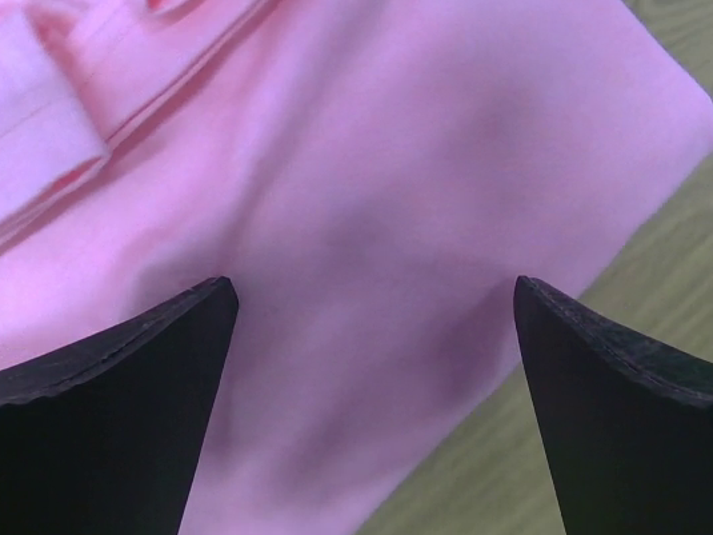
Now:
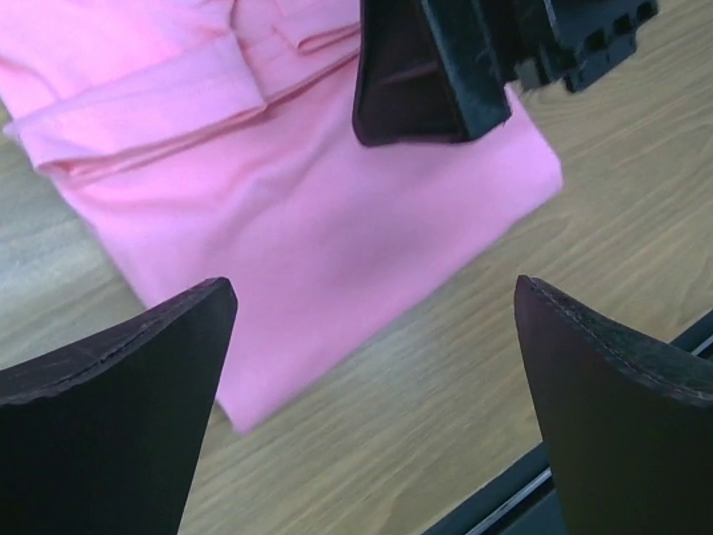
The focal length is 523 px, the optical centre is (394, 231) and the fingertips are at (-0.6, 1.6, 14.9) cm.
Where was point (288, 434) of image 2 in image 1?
out of view
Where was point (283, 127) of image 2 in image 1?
[166, 171]
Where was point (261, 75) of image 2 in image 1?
[98, 85]
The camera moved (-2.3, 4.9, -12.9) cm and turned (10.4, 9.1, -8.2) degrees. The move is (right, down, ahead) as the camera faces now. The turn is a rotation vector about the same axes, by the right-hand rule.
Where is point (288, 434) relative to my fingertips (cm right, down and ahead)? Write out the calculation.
Same point in image 1: out of view, so can't triangulate
Depth ≈ 26.3 cm
Right of the camera = (x - centre x) · depth / focal length = (288 - 394) · 26.3 / 523 = -5.3 cm
Down from the camera = (y - centre y) · depth / focal length = (434 - 231) · 26.3 / 523 = 10.2 cm
Offset = (right, down, depth) - fingertips = (-5.3, 10.2, 26.3) - (-0.6, 1.6, 14.9) = (-4.7, 8.6, 11.4) cm
Would the fingertips close on that exact spot? no
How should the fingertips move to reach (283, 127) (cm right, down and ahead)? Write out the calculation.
Same point in image 1: (166, 171)
Lens distortion: small
Without the rotation = (166, 171) rotated by (-10.4, -9.1, 8.2) degrees = (67, 224)
Shift in x = 67 - 283 = -216 px
Pixels from centre = 67 - 394 = -327 px
Depth = (focal length · move right - pixels from centre · move ahead) / shift = (523 · (-2.3) - (-327) · (-12.9)) / (-216) = (-1202.9 - 4218.3) / (-216) = -5421.2 / (-216) = 25.1 cm
Right of the camera = (x - centre x) · depth / focal length = (283 - 394) · 25.1 / 523 = -5.3 cm
Down from the camera = (y - centre y) · depth / focal length = (127 - 231) · 25.1 / 523 = -5.0 cm
Offset = (right, down, depth) - fingertips = (-5.3, -5.0, 25.1) - (-0.6, 1.6, 14.9) = (-4.7, -6.6, 10.2) cm
Would the fingertips close on that exact spot? no
